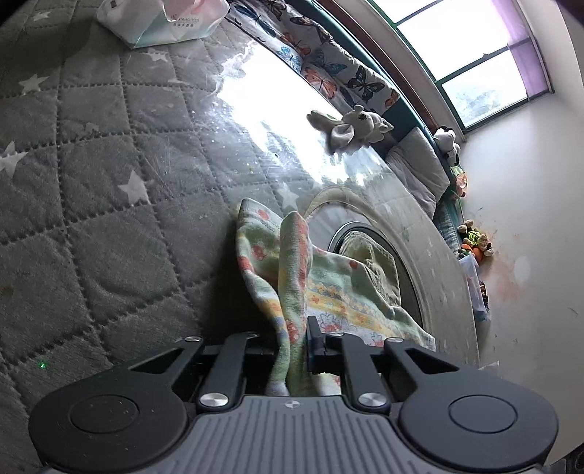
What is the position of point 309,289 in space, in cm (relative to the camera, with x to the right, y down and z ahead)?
(1.1, 2.3, 18.6)

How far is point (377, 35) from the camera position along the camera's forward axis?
1.601 meters

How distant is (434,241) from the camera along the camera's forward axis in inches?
23.33

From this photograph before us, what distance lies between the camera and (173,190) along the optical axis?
0.156 metres

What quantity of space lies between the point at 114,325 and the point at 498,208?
251.9 centimetres

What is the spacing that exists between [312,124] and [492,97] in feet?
9.785

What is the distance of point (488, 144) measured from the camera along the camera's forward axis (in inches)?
81.23

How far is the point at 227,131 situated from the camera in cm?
21.2

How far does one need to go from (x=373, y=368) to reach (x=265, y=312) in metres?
0.065

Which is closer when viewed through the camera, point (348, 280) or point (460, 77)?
point (348, 280)

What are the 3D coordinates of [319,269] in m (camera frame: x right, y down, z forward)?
(0.019, 0.010, 0.204)

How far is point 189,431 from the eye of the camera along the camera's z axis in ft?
0.158

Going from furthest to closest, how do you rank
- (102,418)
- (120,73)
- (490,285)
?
(490,285)
(120,73)
(102,418)

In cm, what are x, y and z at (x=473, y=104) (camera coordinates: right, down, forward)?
(189.2, -159.8, 203.6)

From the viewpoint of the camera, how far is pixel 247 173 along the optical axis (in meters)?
0.211

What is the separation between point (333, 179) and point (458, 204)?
2.209m

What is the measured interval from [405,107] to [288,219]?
6.017ft

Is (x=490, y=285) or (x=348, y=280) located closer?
(x=348, y=280)

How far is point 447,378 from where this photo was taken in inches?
2.47

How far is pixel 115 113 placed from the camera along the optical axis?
137 millimetres

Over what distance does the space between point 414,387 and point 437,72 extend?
9.514 feet

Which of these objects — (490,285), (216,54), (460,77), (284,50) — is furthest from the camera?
(460,77)

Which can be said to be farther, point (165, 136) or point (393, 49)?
point (393, 49)
